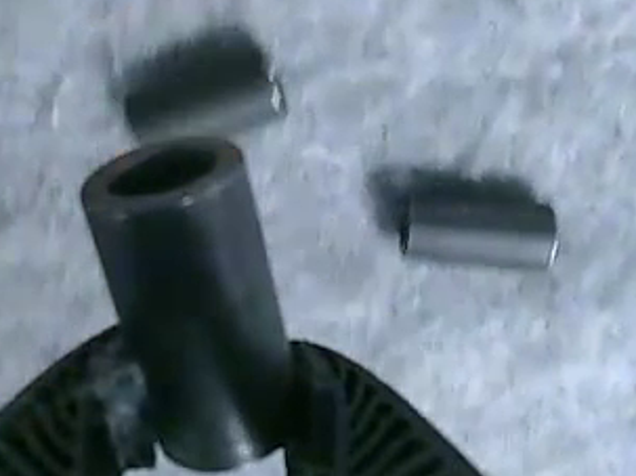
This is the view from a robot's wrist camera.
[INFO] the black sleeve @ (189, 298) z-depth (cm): 10.5
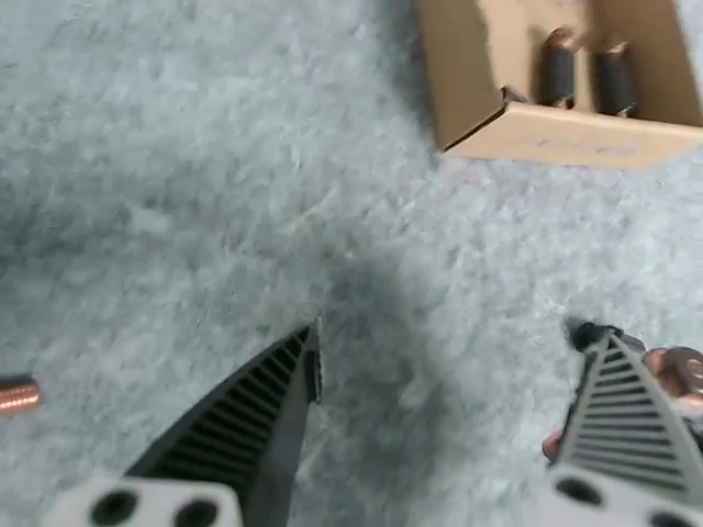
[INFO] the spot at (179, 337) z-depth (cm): 18.9
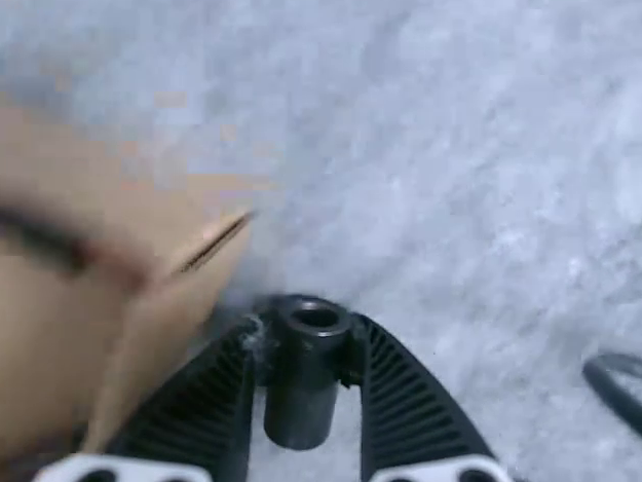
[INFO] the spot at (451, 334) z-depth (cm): 13.0
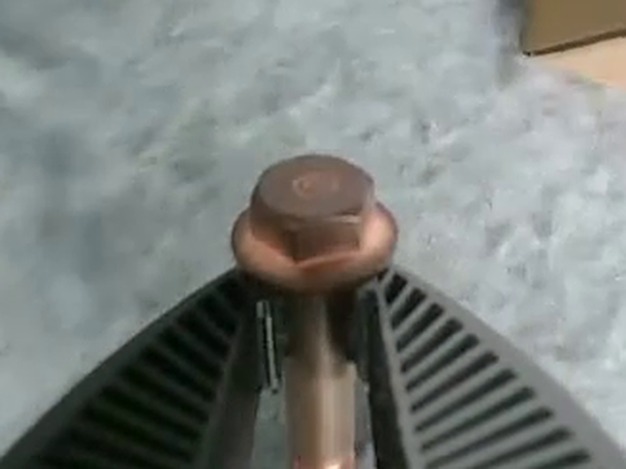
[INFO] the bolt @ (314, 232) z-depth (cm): 10.4
